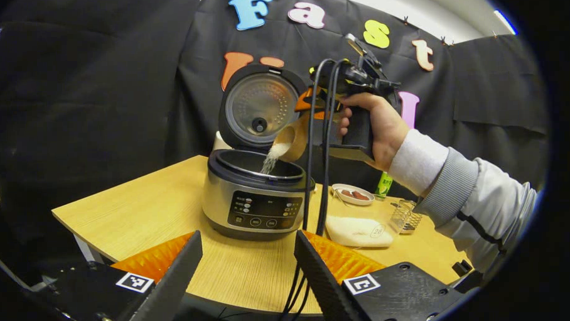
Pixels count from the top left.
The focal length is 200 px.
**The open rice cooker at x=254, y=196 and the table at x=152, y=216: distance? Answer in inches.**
8.8 inches

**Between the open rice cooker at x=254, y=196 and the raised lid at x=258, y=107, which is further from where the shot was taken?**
The raised lid

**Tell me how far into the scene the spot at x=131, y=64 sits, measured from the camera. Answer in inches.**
21.9 inches

